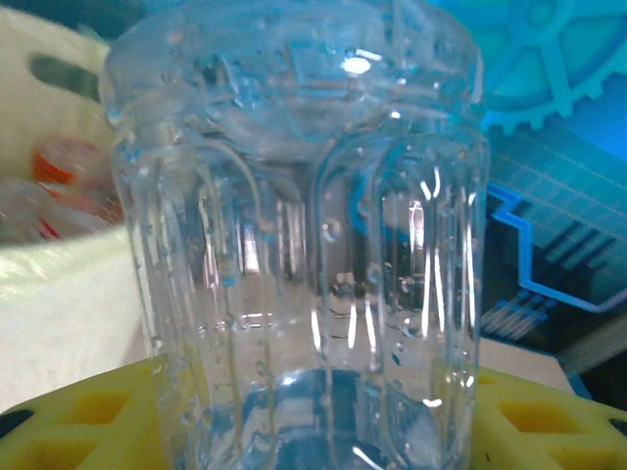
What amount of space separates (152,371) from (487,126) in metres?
0.517

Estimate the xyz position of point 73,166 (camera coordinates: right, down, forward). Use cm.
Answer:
(-22.2, -6.3, 35.0)

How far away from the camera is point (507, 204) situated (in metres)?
0.578

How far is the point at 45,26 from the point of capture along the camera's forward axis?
1.051 ft

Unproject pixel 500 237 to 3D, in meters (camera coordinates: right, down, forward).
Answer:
(0.306, 0.005, 0.622)

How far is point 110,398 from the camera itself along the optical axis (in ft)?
0.231

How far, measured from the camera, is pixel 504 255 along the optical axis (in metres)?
0.650

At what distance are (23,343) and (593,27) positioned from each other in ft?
1.977

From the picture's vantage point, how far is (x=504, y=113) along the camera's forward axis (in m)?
0.481

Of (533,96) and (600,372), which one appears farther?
(600,372)

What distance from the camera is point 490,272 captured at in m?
0.676

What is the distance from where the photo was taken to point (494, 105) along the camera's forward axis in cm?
47.4

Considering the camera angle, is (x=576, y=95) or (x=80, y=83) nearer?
(x=80, y=83)

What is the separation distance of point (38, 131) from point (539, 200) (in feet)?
2.122

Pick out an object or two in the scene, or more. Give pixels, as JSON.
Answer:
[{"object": "clear bottle", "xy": [313, 245]}]

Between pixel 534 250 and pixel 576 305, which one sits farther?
pixel 576 305

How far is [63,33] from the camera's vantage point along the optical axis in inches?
12.81

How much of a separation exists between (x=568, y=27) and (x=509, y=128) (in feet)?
0.399
